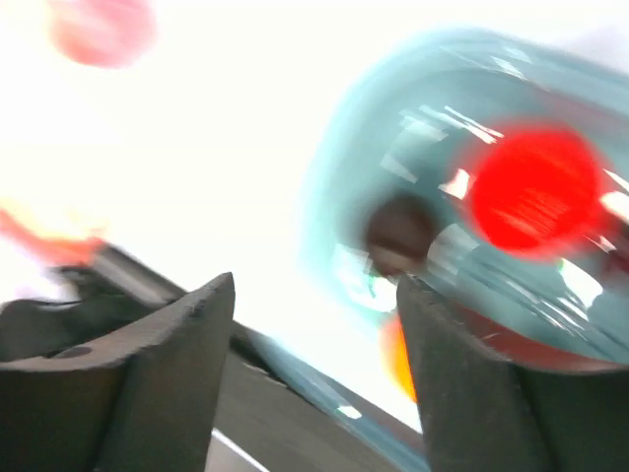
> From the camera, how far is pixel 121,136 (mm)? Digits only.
435
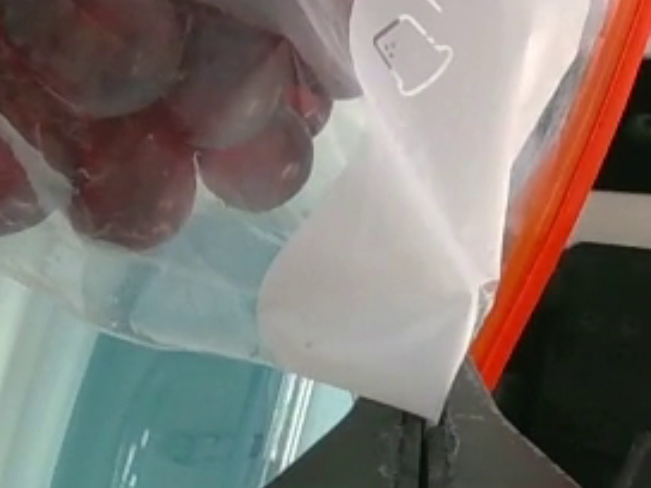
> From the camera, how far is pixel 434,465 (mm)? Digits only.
94
